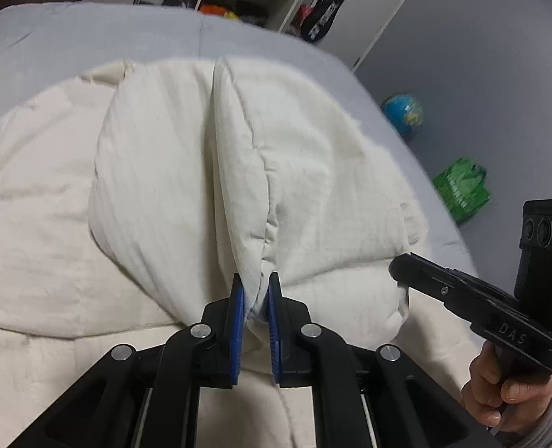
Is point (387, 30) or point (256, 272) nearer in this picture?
point (256, 272)

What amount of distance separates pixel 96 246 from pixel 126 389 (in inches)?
4.79

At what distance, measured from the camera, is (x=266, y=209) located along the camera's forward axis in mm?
121

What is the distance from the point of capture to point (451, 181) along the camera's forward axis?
111.8 centimetres

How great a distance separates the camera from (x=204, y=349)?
0.225ft

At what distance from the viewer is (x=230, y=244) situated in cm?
12.4

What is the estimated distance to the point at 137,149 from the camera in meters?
0.15

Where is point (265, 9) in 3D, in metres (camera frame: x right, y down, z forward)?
(-0.039, -1.492, 1.314)

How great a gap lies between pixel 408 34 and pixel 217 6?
4.895 ft

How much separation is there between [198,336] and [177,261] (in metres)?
0.08

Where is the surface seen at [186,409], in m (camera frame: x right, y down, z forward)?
(-0.019, 0.042, 0.043)

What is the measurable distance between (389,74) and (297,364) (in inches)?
89.37

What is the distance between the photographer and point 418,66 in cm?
144.0

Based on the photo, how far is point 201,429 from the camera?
10.3cm

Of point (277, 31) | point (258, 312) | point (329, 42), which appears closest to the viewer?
point (258, 312)

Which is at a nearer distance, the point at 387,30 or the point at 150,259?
the point at 150,259

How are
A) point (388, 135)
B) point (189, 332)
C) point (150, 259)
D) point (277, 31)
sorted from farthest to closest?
point (277, 31), point (388, 135), point (150, 259), point (189, 332)

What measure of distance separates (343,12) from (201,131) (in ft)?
6.47

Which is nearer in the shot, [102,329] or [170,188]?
[102,329]

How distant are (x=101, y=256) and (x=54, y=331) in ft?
0.20

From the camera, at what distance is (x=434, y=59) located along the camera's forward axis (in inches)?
51.35

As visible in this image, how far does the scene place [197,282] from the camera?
139mm

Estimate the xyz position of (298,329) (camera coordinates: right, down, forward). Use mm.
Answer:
(7, 33, 75)
